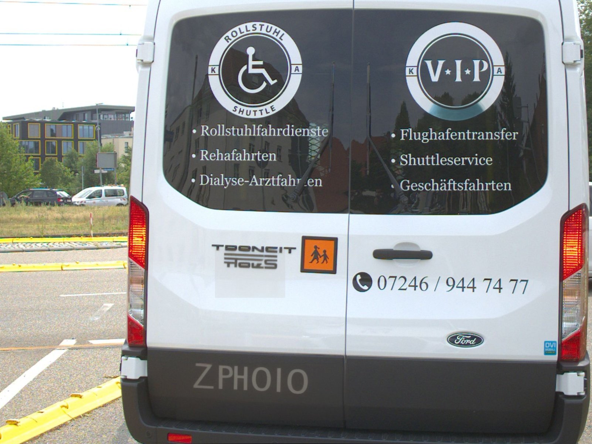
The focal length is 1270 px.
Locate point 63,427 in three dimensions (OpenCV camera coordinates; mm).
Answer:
(-1413, 1241, 7701)

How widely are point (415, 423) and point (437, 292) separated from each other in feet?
1.69

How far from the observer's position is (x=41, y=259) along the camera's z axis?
21964 mm

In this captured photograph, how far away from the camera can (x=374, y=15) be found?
5.14 meters

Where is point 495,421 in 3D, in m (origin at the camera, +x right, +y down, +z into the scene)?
(0.79, 0.79, 5.04)

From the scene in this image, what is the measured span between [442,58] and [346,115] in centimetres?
45

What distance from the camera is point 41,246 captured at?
2437 cm

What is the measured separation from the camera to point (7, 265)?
770 inches

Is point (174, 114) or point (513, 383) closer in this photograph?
point (513, 383)

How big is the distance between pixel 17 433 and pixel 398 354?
3042 millimetres

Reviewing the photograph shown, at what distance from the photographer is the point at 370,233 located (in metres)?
5.06

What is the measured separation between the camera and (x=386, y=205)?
5.05 m

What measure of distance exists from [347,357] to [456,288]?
511 mm

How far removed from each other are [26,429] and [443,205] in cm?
333

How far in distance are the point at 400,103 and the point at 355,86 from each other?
27 centimetres

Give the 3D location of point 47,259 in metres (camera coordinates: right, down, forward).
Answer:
(-4.36, 0.65, 22.21)

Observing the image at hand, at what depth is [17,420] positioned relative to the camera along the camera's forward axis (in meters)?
8.11

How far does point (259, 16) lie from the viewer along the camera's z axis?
521 cm

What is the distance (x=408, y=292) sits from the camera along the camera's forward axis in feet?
16.5
